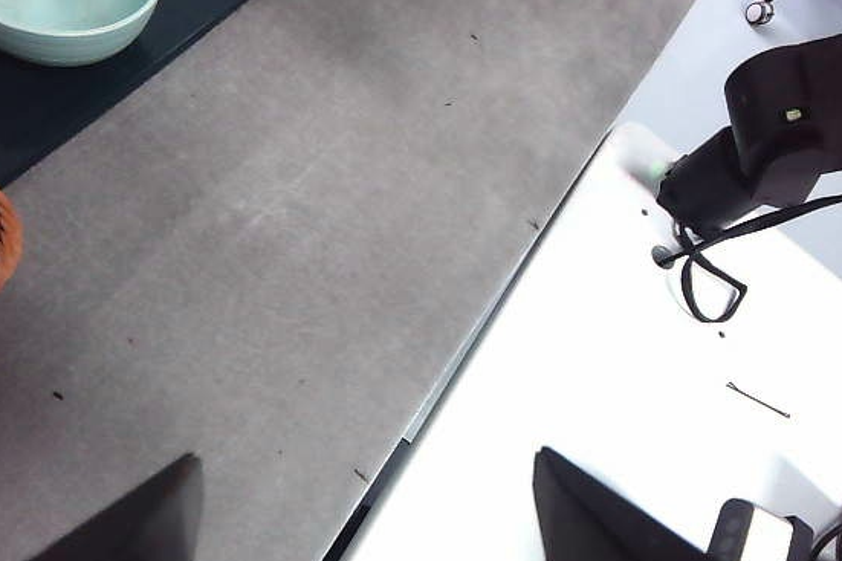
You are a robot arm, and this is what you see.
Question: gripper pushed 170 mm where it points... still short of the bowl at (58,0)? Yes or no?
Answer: Yes.

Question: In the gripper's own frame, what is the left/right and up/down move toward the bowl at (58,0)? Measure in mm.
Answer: Left by 188 mm / up by 95 mm.

